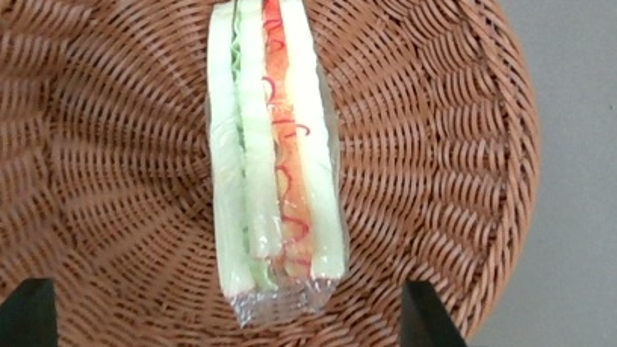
<question>Can you see if the basket located at (76, 46) is left of the fingertips?</question>
<answer>Yep</answer>
<question>Lateral offset direction of the sandwich located at (277, 158) relative to the TCP: left or right?</question>
<answer>right</answer>
<question>How far above or below the gripper's pointing line is the basket located at (76, 46) in the wrist camera image (m)?</question>
<answer>0.055 meters up relative to the gripper axis.</answer>
<question>In gripper-forward terms, how far away is the sandwich located at (277, 158) from the tips (m)?</question>
<answer>Still 0.074 meters.</answer>
<question>Up or down in my own frame, to aim at the sandwich located at (277, 158)?</question>
<answer>Nudge it up.</answer>
